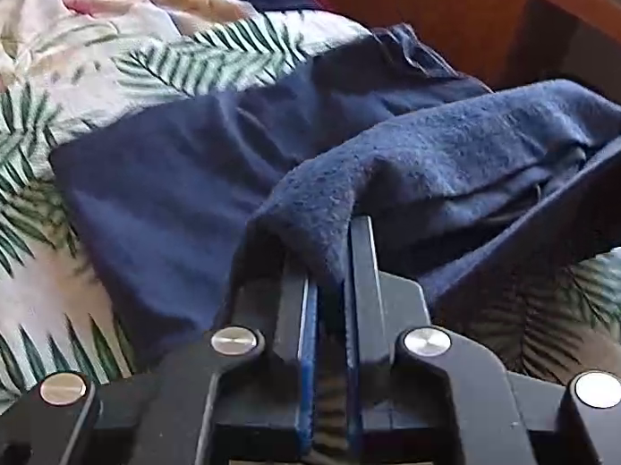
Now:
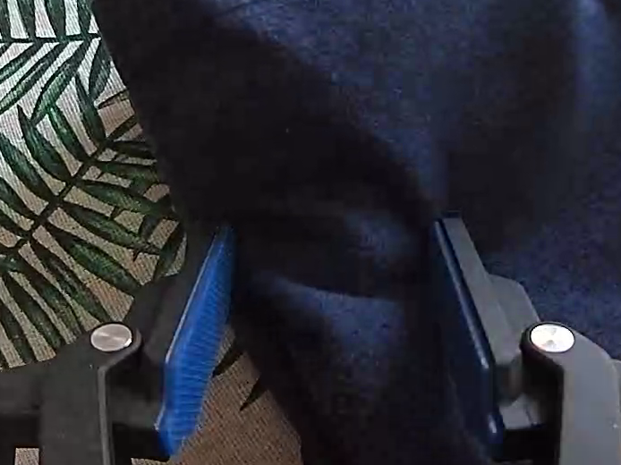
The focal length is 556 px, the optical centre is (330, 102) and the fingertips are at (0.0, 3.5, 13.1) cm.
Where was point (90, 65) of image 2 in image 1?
[28, 146]
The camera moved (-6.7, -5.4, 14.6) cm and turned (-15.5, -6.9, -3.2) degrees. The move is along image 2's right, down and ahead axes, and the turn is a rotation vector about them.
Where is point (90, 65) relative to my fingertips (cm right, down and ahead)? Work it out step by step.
In image 1: (28, 146)
Lens distortion: too large to triangulate
Depth by eye: about 16.0 cm
Right of the camera: about -7.4 cm
Down from the camera: about -1.2 cm
From the fingertips = (right, down, depth) - fingertips = (-7.4, -1.2, 16.0) - (0.0, 3.5, 13.1) = (-7.4, -4.7, 2.9) cm
Between the fingers? no
